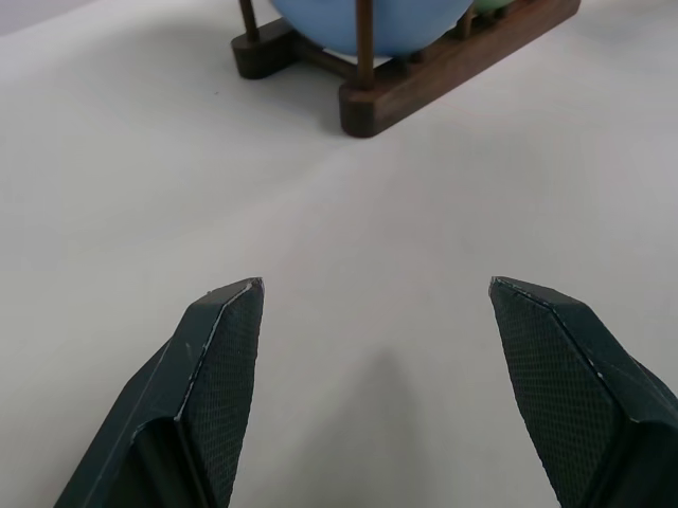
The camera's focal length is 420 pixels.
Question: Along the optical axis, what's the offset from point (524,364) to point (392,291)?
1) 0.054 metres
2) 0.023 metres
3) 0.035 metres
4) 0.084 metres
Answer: 1

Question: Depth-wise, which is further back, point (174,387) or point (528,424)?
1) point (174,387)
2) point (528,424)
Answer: 2

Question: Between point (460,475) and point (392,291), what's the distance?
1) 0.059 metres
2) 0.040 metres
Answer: 1

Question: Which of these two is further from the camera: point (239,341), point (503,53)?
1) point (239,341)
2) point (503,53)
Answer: 2

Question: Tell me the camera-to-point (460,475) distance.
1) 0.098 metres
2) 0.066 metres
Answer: 1

